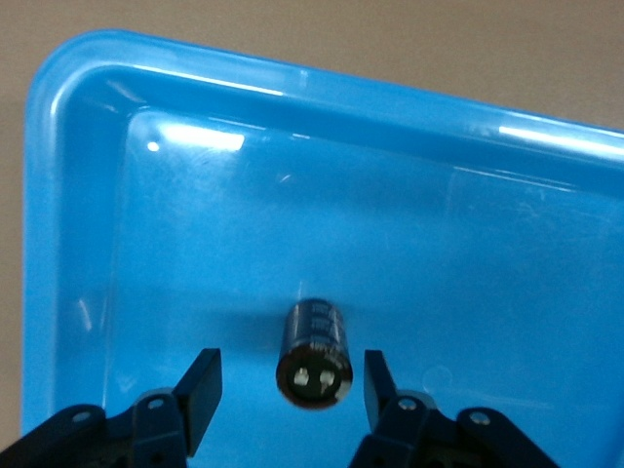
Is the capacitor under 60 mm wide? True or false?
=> True.
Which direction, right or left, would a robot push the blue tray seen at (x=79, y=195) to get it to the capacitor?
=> right
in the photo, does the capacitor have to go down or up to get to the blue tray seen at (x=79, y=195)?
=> up
